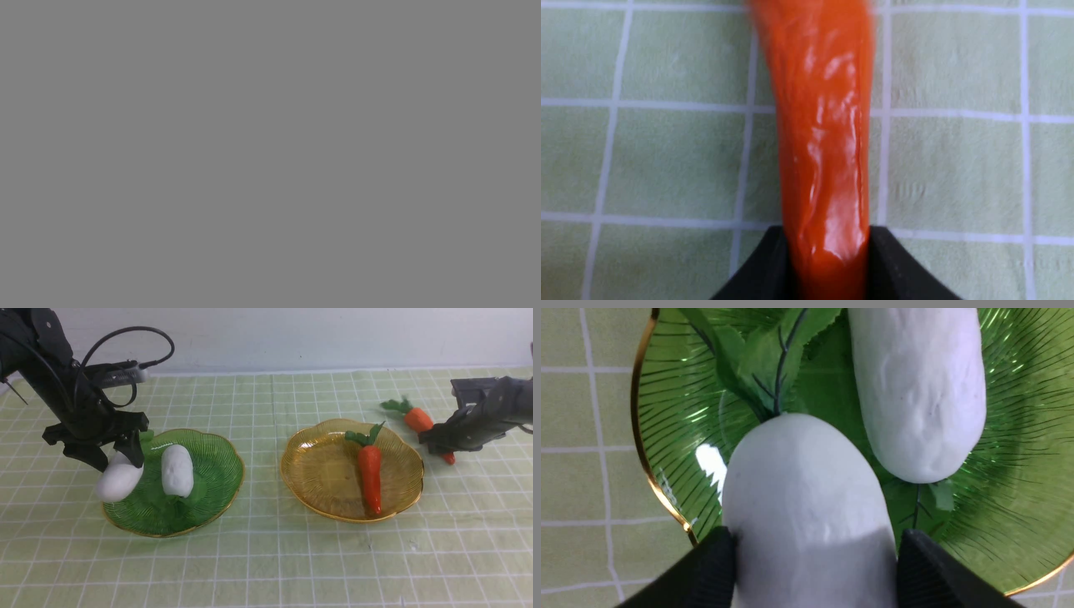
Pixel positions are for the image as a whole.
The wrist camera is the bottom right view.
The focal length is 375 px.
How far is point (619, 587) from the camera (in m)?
0.22
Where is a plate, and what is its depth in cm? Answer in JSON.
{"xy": [1020, 474], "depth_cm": 23.1}
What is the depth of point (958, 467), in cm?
18.7
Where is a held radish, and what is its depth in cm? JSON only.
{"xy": [807, 495], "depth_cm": 10.1}
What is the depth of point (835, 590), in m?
0.10
